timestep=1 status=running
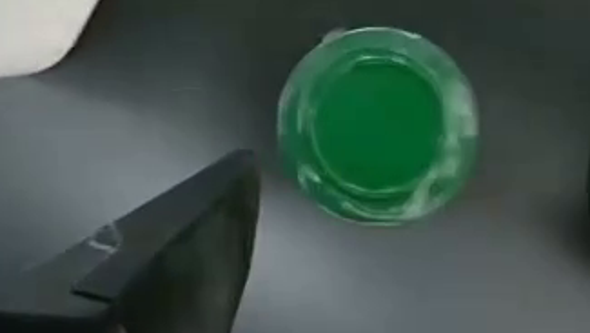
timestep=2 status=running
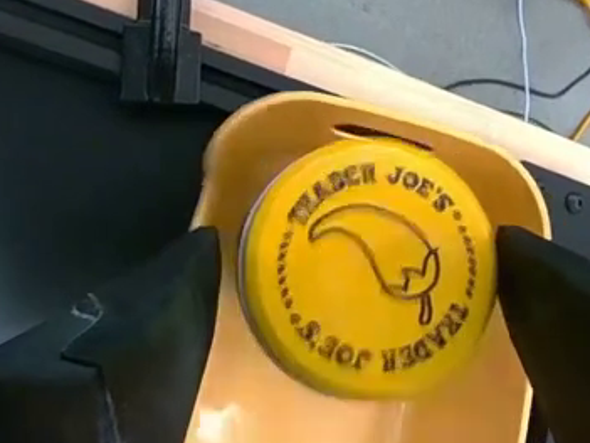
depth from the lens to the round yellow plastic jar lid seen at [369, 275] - 10 centimetres
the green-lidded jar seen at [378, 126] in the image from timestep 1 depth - 13 centimetres
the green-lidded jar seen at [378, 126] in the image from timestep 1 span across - 5 centimetres
